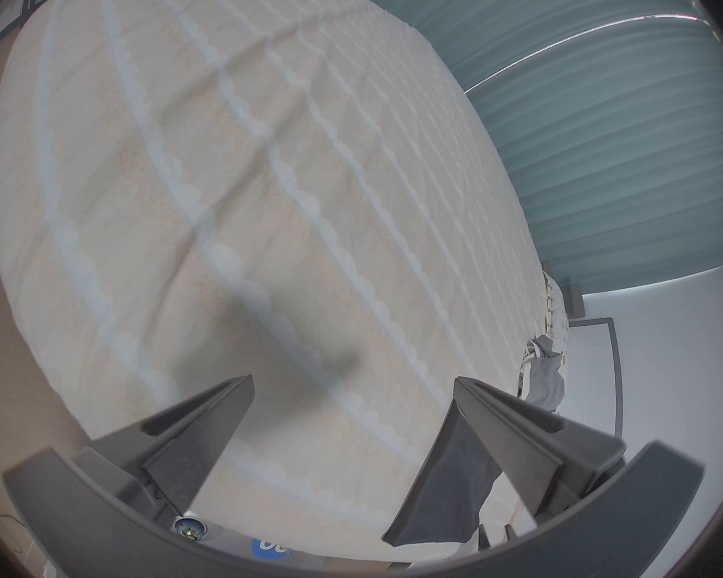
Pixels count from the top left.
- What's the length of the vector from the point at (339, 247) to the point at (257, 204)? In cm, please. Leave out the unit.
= 7.3
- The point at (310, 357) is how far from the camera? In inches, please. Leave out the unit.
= 5.8
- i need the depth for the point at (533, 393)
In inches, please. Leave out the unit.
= 18.8
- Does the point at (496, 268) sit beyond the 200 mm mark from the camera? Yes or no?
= yes
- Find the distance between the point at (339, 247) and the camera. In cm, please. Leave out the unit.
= 17.7
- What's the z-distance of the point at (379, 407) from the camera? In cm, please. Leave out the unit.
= 18.3
